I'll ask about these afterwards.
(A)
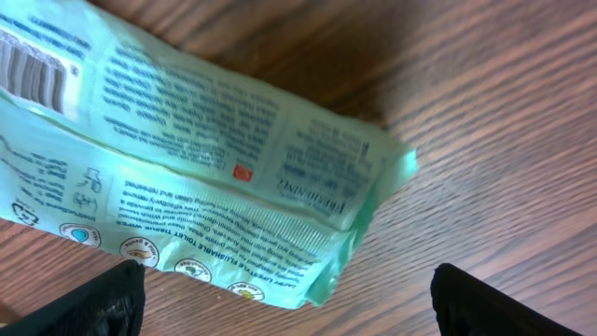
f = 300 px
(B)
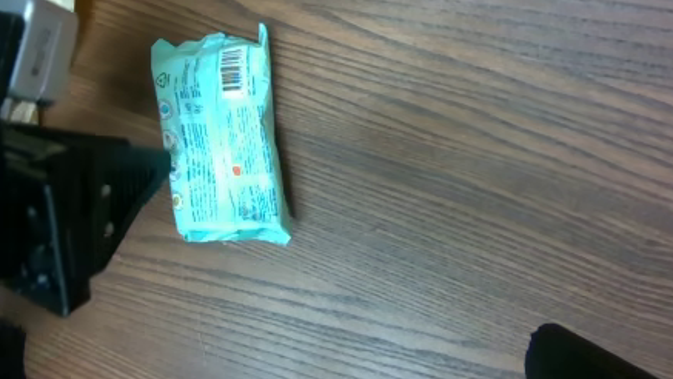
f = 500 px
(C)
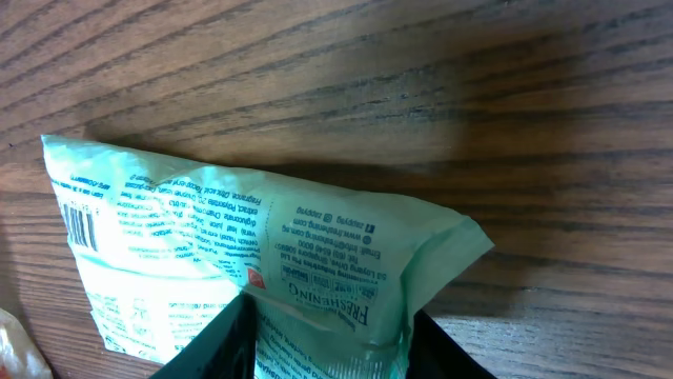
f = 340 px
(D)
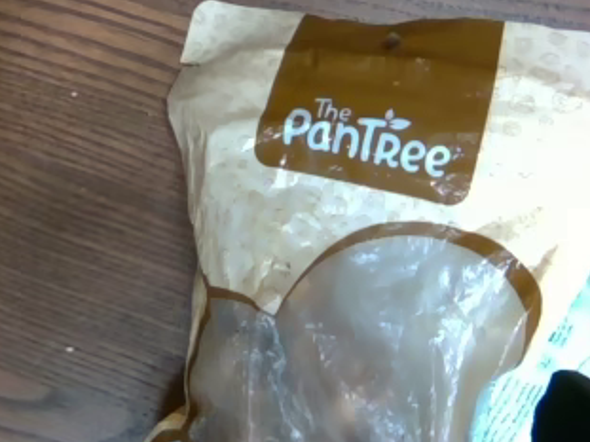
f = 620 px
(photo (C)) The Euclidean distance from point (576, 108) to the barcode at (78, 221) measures 137 mm.
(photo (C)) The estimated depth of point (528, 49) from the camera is 68 mm.
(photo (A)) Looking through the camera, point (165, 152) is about 87 mm away.
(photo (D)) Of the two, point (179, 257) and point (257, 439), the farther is point (179, 257).
